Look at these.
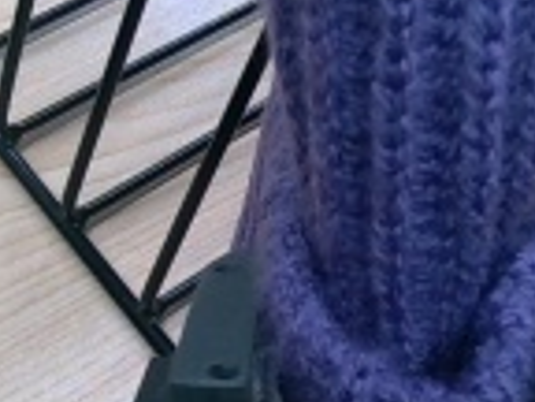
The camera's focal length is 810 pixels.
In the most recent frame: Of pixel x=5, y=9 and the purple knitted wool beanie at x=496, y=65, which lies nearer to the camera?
purple knitted wool beanie at x=496, y=65
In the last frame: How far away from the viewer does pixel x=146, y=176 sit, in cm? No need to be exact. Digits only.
20
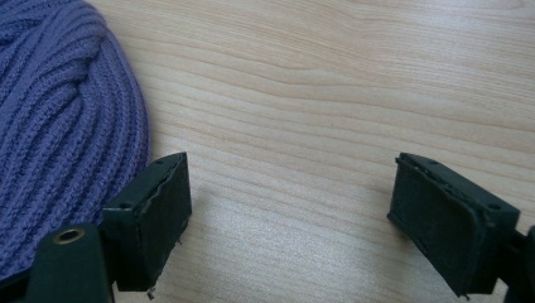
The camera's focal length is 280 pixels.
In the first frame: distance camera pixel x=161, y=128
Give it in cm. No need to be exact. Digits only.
22
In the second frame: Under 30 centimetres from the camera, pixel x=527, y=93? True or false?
true
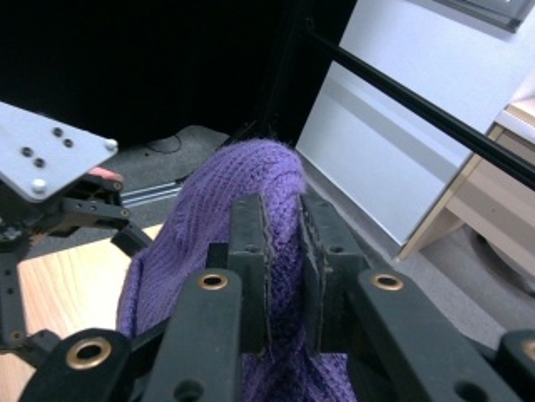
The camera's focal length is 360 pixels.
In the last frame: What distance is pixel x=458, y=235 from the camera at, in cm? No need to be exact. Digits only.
180
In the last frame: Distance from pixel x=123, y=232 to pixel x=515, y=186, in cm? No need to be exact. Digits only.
129
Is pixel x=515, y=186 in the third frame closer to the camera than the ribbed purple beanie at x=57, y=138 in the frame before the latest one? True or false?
false
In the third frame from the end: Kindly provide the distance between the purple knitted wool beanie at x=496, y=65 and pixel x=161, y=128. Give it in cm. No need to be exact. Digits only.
16
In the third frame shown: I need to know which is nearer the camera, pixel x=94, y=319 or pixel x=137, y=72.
pixel x=94, y=319
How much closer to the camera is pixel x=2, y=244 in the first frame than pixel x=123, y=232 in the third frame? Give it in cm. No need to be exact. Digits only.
7
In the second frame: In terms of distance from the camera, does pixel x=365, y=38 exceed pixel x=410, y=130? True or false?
true
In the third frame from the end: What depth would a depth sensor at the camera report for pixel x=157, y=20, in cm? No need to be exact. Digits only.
24
